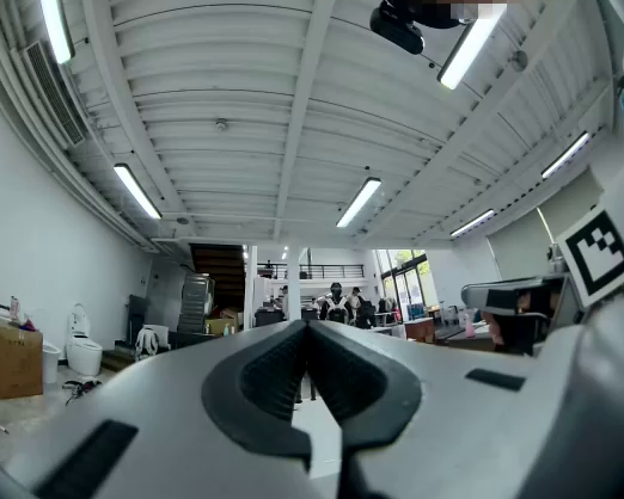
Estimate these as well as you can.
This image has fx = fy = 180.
Input: Camera distance of the spot at pixel <242, 153>, in feet? Leave out the unit.
Output: 6.2
Input: Which one's further back, the spot at pixel <169, 238> or the spot at pixel <213, 256>?
Output: spot at pixel <213, 256>
Input: What's the distance between the spot at pixel <268, 164> and the spot at pixel <304, 314>, in feet? Leave out the unit.
Output: 9.7
Input: How distant is the spot at pixel <169, 238> from the spot at pixel <439, 164>, in feet? Leave out the unit.
Output: 16.8
Input: camera to the spot at pixel <439, 164> distance pls
Give it in feet. Leave out the unit.
Output: 6.7
Input: distance the spot at pixel <303, 223> and the spot at pixel <213, 256>
Give it in feet. Leave out the unit.
Output: 7.7
Input: Given 4 feet, is the spot at pixel <268, 164> nearer the camera than that?
Output: nope
Input: From the camera, how far is the spot at pixel <303, 223>, in feet? Leave out the unit.
Output: 11.9
